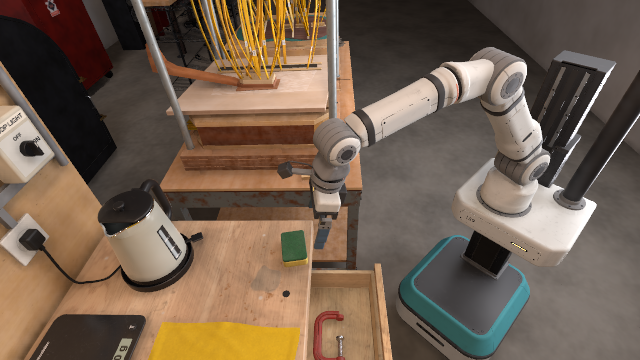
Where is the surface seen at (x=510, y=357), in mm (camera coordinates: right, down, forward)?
(861, 802, 1497)

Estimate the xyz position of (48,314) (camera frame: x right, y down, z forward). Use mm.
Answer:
(-652, 323, 795)

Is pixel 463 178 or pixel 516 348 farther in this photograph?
pixel 463 178

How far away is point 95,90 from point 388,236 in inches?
142.55

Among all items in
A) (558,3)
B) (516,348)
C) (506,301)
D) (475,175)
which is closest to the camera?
(475,175)

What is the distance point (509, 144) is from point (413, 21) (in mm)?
4832

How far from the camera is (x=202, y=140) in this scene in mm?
1303

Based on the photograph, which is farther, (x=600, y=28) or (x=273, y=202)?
(x=600, y=28)

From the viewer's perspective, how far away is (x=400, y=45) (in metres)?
4.307

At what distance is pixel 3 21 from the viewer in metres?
1.864

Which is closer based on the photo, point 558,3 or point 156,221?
point 156,221

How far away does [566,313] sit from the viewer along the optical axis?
1634 millimetres

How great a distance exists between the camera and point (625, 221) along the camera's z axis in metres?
2.040

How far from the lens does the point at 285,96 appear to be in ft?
4.299

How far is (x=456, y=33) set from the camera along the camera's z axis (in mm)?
4547

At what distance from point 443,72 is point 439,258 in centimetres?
117.8

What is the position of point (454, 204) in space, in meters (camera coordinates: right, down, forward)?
(0.462, 0.084, 1.138)

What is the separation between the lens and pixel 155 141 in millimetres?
2896

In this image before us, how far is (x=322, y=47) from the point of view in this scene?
1.737 meters

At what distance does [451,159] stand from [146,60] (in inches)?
155.08

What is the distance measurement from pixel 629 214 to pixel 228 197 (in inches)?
95.87

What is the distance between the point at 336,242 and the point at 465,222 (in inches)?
29.97

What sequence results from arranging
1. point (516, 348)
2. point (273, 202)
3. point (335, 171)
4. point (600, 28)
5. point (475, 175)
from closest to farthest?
point (335, 171), point (475, 175), point (273, 202), point (516, 348), point (600, 28)
